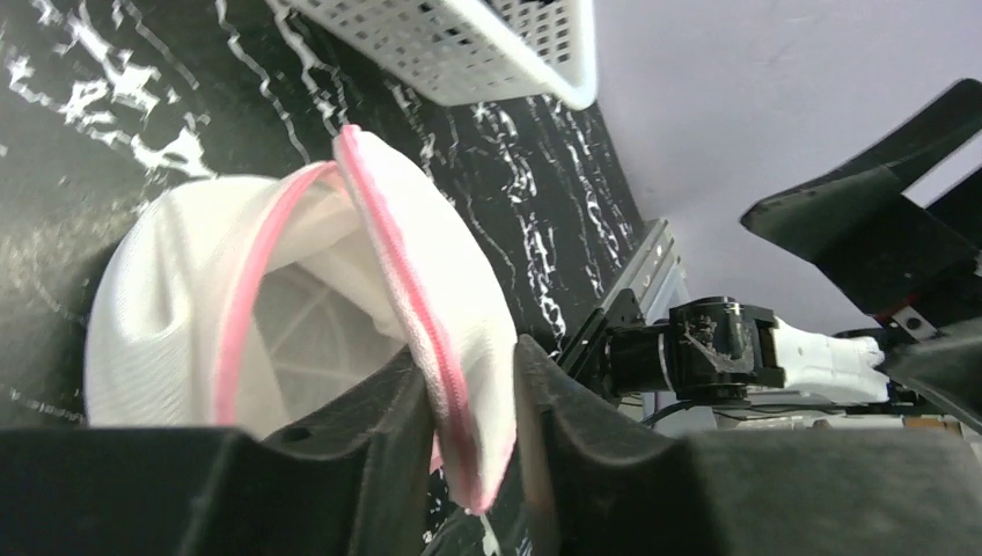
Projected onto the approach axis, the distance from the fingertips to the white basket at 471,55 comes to 19.7cm.
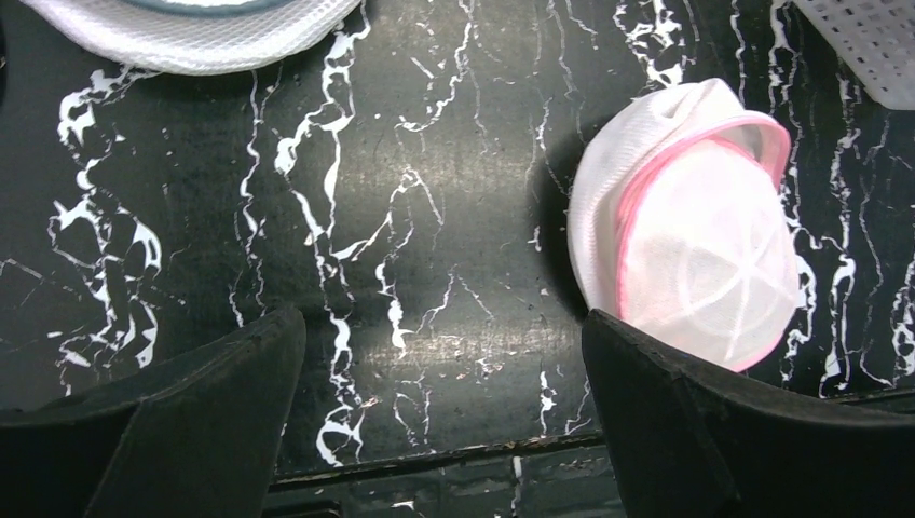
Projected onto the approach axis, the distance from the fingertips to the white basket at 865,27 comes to 23.8cm.
